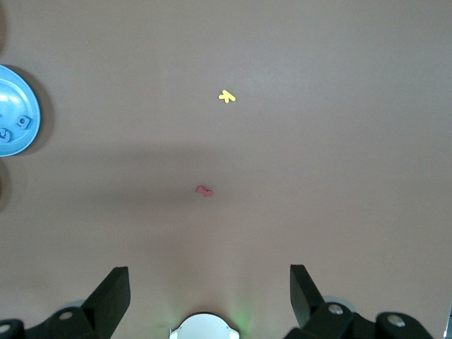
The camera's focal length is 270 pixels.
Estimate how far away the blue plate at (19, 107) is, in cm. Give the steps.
Physical span ~ 15.8 cm
Opposite edges: (20, 77), (20, 151)
Span in the image = 151 - 77 = 74 px
Depth = focal length * physical span / span in the image = 270 * 15.8 / 74 = 57.6 cm
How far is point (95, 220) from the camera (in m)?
0.665
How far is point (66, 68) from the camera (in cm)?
58.3
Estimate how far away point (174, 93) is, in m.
0.598
